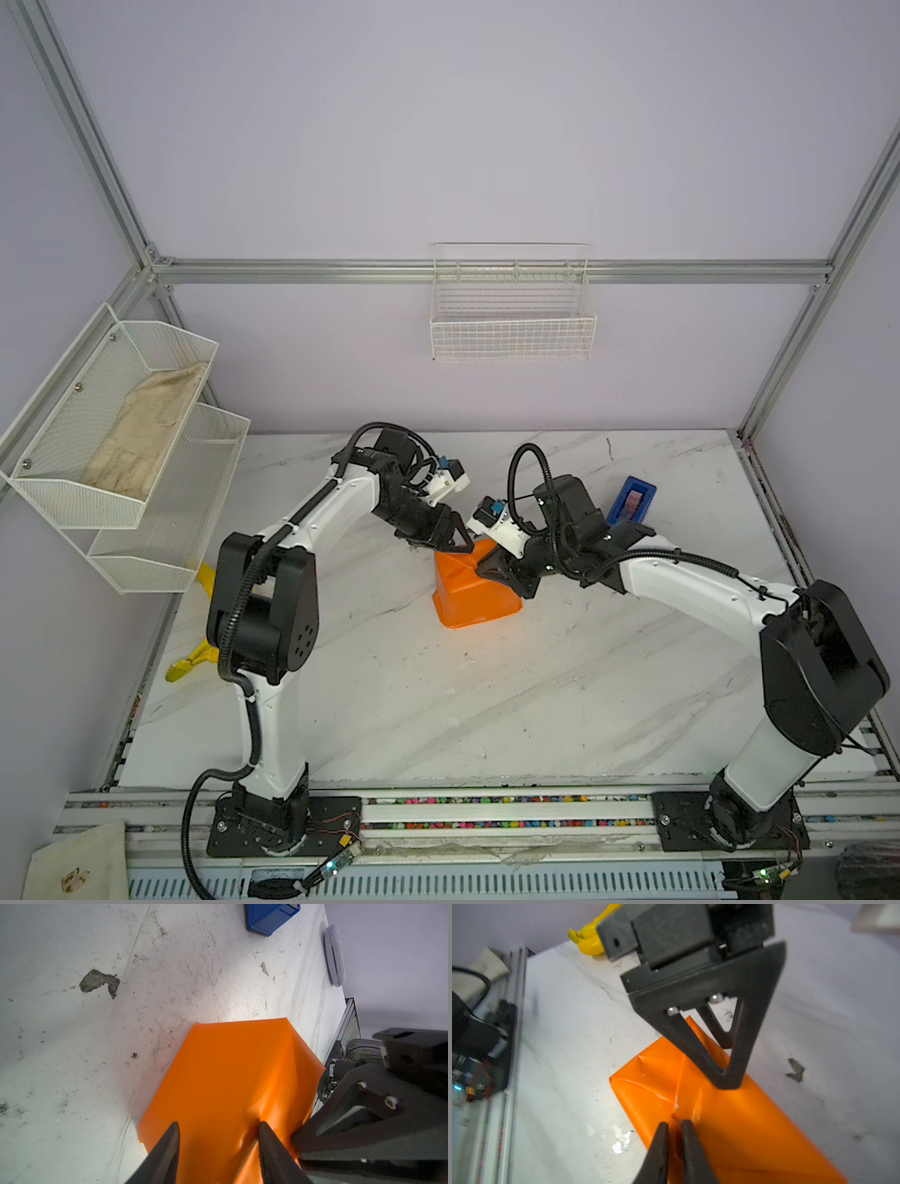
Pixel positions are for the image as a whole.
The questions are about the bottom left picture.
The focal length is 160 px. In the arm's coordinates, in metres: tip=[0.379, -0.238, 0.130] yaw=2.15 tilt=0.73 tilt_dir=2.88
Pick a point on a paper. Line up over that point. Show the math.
Paper: at (230, 1073)
Spot straight below the gripper: (218, 1133)
Offset right in the picture ~ 0.017 m
Offset up in the picture ~ 0.030 m
Picture right, in the arm's axes = (cos(yaw), sin(yaw)) = (cos(2.15), sin(2.15)) = (-0.547, 0.837)
Picture up, in the arm's axes = (-sin(yaw), cos(yaw)) = (-0.837, -0.547)
Move = offset right * picture right + offset up * picture up = 0.017 * (-0.547, 0.837) + 0.030 * (-0.837, -0.547) = (-0.034, -0.002) m
New position = tip + move = (0.379, -0.238) + (-0.034, -0.002) = (0.345, -0.240) m
Distance to move = sqrt((-0.034)**2 + (-0.002)**2) = 0.034 m
Lined up already (within 0.02 m)? 0.034 >= 0.02, so no
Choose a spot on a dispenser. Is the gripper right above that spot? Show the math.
Dispenser: at (269, 916)
Spot straight below the gripper: (218, 1133)
Offset right in the picture ~ 0.144 m
Offset up in the picture ~ 0.227 m
Picture right, in the arm's axes = (cos(yaw), sin(yaw)) = (cos(2.15), sin(2.15)) = (-0.547, 0.837)
Picture up, in the arm's axes = (-sin(yaw), cos(yaw)) = (-0.837, -0.547)
Move = offset right * picture right + offset up * picture up = 0.144 * (-0.547, 0.837) + 0.227 * (-0.837, -0.547) = (-0.269, -0.004) m
New position = tip + move = (0.379, -0.238) + (-0.269, -0.004) = (0.110, -0.242) m
Distance to move = sqrt((-0.269)**2 + (-0.004)**2) = 0.269 m
Lined up (within 0.02 m)? 0.269 >= 0.02, so no
